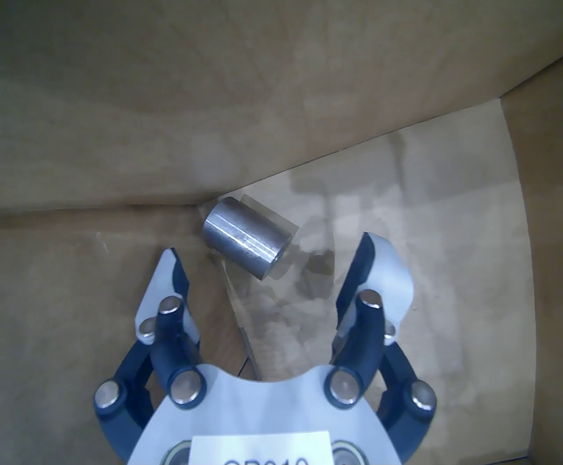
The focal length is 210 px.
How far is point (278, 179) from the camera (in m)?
0.168
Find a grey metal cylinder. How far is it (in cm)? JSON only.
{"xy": [235, 230], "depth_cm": 13.4}
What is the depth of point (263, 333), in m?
0.187
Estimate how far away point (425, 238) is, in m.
0.144
